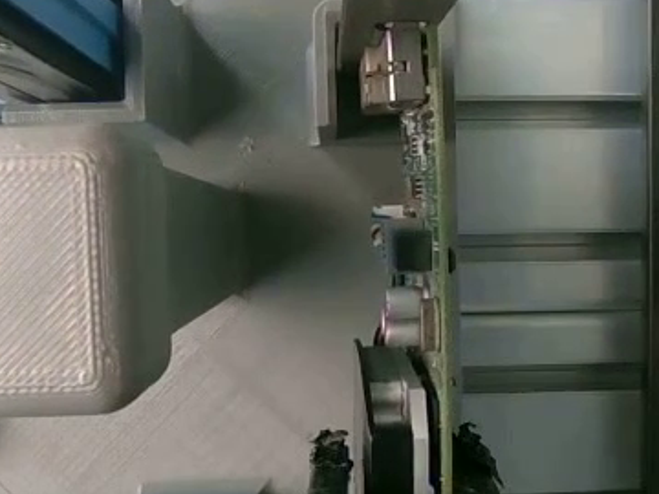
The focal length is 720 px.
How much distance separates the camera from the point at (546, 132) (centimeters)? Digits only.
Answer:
21.1
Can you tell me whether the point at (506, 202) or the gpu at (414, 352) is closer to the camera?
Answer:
gpu at (414, 352)
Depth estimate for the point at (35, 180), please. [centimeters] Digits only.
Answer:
6.9
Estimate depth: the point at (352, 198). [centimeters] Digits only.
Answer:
21.0
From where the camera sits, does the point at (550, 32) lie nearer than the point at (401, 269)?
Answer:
no
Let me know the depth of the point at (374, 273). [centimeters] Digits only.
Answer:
21.1
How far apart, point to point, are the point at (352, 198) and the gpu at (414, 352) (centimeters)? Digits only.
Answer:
7.6
